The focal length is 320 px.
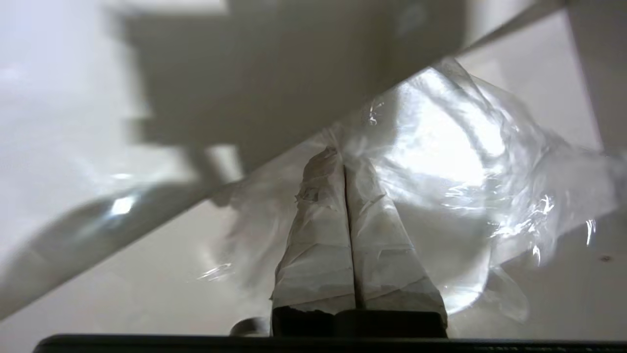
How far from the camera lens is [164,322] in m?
0.291

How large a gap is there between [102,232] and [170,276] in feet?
0.217

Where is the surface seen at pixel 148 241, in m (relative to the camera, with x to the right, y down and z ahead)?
(-0.137, 0.052, 0.260)

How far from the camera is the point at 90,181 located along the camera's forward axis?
237mm

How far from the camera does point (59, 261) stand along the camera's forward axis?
0.864ft

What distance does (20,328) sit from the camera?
0.287 meters

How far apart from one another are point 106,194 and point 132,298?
102 mm

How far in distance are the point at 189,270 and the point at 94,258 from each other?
0.260 feet

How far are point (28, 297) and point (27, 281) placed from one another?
0.018 m

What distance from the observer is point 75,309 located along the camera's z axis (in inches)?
11.11

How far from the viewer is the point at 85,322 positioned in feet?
0.946

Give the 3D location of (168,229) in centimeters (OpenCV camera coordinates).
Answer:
(-11.9, 4.2, 25.8)

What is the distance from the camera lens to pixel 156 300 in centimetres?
28.2

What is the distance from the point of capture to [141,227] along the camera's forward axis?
25.5cm

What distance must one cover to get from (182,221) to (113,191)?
5.6 centimetres

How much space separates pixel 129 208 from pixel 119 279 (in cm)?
7.2

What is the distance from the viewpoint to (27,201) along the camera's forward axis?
0.790 feet

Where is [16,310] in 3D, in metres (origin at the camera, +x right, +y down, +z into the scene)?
(-0.265, 0.118, 0.279)
